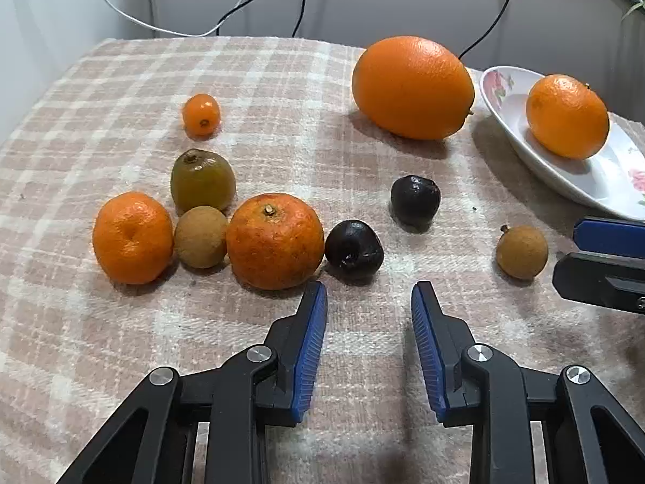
Which side edge of the frame is the white floral plate @ (616, 182) closest to: right or left? Right.
If a gripper carried one of them right in front of its camera, which would leave less of the scene visible, the large orange @ (413, 87) or the small dark round fruit @ (353, 247)? The large orange.
Which direction, right or left, would a camera pan that heads away from the white floral plate @ (616, 182)? Left.
